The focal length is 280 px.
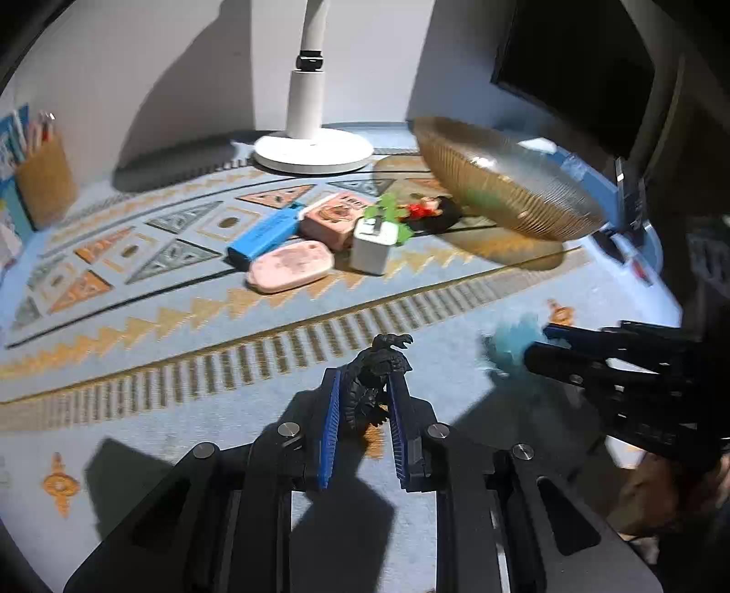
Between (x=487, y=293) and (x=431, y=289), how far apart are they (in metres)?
0.049

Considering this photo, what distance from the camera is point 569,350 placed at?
0.397 ft

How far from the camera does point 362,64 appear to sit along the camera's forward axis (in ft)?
1.062

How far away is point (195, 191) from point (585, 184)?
0.767 metres

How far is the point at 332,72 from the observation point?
32.2 centimetres

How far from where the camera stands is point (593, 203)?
26.2cm

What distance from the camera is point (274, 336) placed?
0.156 meters

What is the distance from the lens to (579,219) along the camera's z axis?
0.616 feet

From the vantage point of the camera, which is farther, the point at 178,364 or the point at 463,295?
the point at 463,295

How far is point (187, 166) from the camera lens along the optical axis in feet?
0.938

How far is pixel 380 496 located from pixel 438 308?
0.411 feet

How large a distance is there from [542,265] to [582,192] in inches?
6.94

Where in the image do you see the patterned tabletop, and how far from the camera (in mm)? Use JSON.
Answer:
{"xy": [183, 347], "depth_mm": 140}

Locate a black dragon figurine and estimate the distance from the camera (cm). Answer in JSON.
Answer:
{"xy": [372, 383], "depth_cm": 11.4}

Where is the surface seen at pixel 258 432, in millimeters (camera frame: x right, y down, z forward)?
(-50, 62, 120)

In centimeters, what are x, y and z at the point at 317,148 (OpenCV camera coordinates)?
(-5.5, -19.3, 30.7)

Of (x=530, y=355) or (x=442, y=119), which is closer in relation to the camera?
(x=530, y=355)

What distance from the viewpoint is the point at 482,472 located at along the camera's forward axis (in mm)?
60
